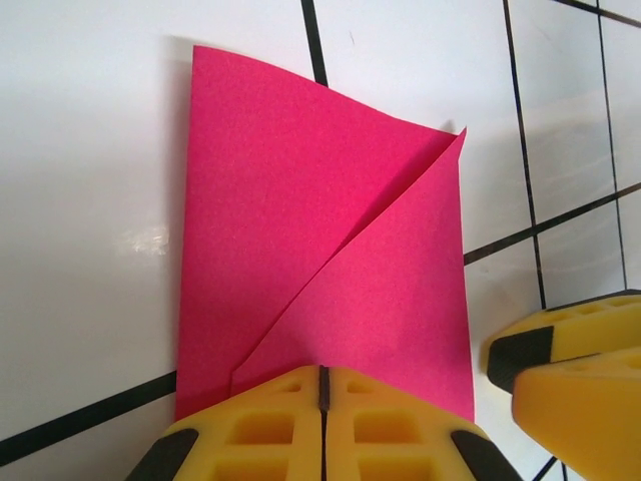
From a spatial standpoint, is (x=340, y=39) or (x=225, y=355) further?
(x=340, y=39)

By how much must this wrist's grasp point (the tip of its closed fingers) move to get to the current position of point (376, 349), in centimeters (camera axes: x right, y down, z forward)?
(1.4, -0.6, 1.1)

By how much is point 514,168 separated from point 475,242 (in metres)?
0.04

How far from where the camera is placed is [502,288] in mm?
149

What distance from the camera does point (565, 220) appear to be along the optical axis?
0.18m

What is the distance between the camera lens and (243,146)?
0.273ft

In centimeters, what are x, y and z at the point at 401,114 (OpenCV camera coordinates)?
(2.4, -3.8, 11.7)

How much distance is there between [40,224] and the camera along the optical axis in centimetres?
6.5

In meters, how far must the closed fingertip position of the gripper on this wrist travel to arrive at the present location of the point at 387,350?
0.02

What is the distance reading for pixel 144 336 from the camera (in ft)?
0.24

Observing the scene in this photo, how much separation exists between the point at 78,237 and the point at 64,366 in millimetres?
22

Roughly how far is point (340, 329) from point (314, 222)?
0.03m

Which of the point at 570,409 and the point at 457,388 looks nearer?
the point at 570,409

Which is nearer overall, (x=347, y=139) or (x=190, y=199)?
(x=190, y=199)

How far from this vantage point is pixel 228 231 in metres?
0.08

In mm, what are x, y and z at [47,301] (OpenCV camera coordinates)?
(-45, 10, 65)

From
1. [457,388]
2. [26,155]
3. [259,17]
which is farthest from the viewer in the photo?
[457,388]

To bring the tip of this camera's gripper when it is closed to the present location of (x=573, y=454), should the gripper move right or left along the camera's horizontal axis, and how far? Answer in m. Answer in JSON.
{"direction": "right", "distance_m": 0.059}

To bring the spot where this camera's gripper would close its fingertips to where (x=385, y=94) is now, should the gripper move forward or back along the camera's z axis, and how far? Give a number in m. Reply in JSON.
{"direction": "forward", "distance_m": 0.020}

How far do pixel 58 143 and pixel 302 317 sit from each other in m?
0.06

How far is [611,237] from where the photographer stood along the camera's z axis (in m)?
0.22

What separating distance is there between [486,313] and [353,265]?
6.9 centimetres

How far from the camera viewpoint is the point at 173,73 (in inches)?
3.08

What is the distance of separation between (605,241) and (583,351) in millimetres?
109

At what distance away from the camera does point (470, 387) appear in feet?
0.42

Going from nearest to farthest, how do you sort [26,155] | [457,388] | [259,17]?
[26,155]
[259,17]
[457,388]

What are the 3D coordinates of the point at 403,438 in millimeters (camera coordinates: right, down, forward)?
(16, 36, 73)
